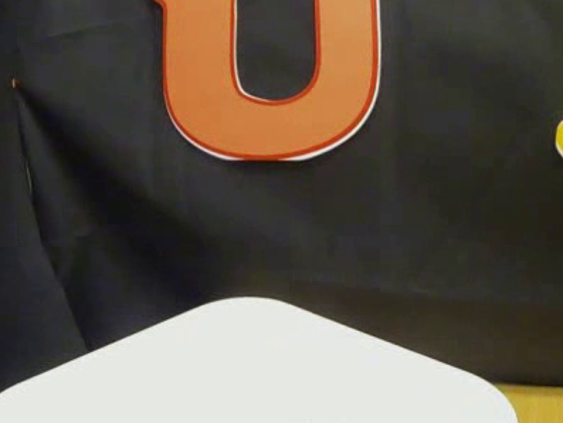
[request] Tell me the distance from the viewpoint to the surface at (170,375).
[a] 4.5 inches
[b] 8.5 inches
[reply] b
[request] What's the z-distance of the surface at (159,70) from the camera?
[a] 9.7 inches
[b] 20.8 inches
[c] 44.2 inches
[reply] b
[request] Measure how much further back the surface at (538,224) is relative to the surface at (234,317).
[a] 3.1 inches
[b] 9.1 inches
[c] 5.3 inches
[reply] c
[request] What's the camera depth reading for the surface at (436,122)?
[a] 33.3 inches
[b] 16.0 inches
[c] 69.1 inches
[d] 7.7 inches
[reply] b
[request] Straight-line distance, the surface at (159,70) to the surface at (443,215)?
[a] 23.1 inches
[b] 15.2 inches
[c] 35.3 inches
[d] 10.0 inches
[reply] b
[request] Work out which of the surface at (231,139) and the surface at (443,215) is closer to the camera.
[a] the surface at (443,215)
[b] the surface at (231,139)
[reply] a
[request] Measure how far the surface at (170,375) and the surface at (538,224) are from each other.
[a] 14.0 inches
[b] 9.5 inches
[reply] a
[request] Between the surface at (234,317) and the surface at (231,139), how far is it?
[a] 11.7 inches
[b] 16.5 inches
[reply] a
